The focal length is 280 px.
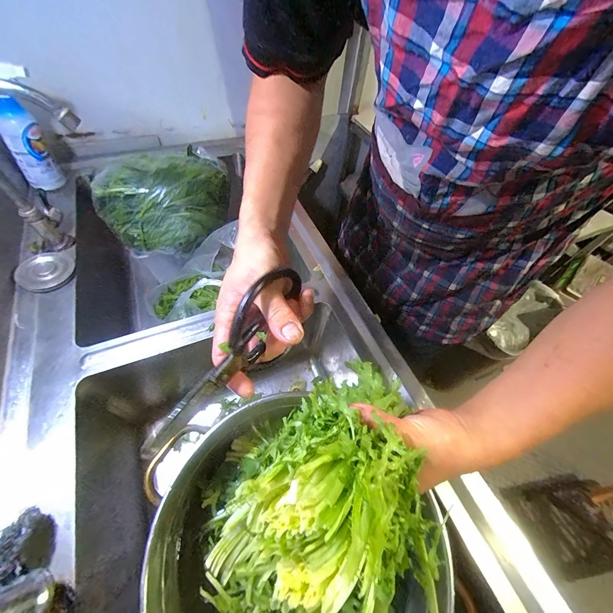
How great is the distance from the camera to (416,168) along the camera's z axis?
13.20 inches

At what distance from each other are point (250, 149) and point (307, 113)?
0.08 meters

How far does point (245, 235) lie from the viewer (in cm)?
30.9

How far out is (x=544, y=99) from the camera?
0.19 metres

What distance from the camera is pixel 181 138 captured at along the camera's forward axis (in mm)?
813

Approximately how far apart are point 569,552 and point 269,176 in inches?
56.25

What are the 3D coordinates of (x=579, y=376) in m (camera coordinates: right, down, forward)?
(0.254, 0.065, 0.265)

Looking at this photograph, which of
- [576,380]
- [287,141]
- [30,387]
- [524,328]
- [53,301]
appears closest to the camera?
[576,380]

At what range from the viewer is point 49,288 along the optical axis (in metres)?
0.49

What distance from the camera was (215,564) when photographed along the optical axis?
389 millimetres

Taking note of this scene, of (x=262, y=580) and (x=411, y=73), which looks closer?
(x=411, y=73)

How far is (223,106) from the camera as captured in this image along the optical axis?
0.82 metres

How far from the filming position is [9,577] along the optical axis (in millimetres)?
265

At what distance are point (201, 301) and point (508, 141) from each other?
1.966ft

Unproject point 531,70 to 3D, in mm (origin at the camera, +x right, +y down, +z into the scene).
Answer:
(142, -149, 179)

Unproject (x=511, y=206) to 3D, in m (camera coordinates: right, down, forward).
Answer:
(0.255, -0.125, 0.354)

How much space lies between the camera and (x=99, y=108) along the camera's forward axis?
0.71 meters

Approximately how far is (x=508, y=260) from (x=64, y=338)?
2.391 ft

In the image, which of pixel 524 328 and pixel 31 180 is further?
pixel 524 328

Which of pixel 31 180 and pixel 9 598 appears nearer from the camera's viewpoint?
pixel 9 598

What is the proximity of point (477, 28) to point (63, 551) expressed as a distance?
590 mm

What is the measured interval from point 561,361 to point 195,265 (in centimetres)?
60.8

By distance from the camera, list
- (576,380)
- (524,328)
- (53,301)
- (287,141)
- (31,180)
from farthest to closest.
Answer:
(524,328) > (31,180) > (53,301) > (287,141) > (576,380)
